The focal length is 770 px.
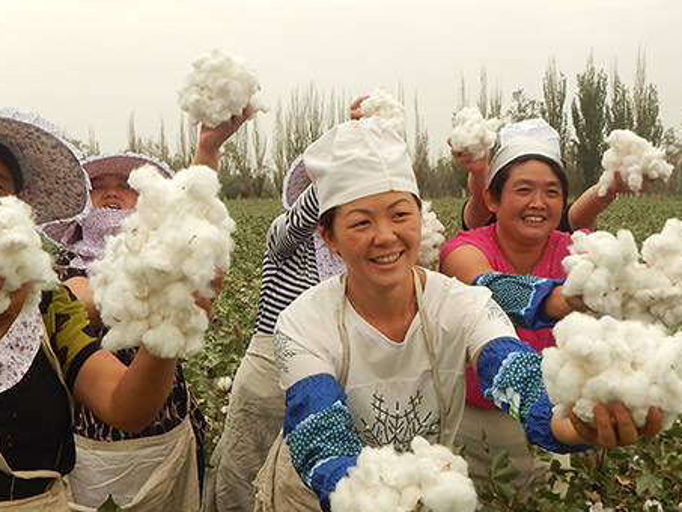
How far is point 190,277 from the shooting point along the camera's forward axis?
1.17 metres

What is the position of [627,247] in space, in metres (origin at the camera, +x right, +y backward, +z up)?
(0.57, -1.59, 0.02)

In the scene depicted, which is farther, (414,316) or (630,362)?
(414,316)

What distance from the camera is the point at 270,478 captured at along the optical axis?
2036 mm

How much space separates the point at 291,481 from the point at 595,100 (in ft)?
117

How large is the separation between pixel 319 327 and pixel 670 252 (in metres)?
0.75

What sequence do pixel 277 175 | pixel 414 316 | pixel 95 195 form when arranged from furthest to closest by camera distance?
pixel 277 175 > pixel 95 195 > pixel 414 316

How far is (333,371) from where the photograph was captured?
1.72 m

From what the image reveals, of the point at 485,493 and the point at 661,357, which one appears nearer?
the point at 661,357

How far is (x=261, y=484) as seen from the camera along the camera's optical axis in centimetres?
208

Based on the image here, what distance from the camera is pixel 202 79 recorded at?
195 centimetres

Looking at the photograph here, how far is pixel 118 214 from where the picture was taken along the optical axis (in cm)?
271

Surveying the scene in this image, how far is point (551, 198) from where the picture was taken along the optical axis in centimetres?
231

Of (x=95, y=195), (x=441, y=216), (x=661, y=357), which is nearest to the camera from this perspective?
(x=661, y=357)

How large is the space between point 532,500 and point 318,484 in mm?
809

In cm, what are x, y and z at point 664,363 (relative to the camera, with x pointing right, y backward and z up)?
(49, -121, -16)

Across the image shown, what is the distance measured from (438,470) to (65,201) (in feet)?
3.15

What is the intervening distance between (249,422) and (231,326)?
110 inches

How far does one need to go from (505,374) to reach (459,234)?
1.03 metres

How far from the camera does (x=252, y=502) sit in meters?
2.48

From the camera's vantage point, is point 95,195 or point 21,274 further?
point 95,195

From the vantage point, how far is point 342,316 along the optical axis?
1784 millimetres

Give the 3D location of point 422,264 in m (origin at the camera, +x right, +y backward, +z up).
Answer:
(0.28, -2.70, -0.03)
